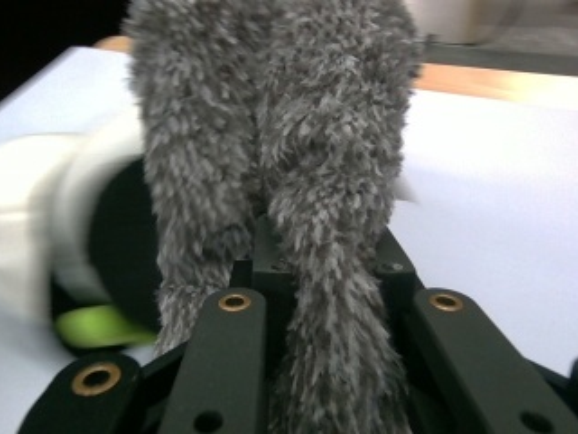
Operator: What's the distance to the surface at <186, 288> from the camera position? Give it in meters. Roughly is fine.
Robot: 0.10 m
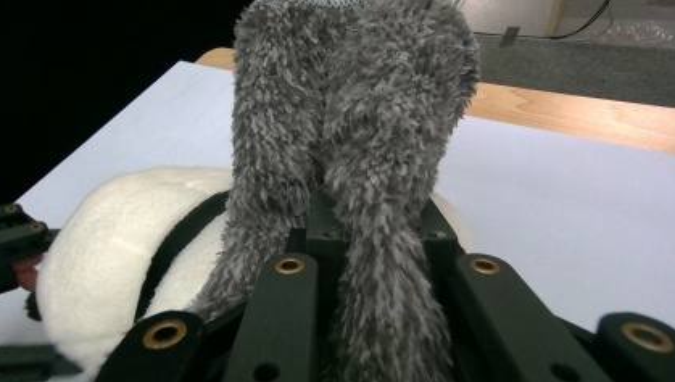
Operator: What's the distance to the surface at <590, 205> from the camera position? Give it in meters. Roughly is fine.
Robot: 0.23 m
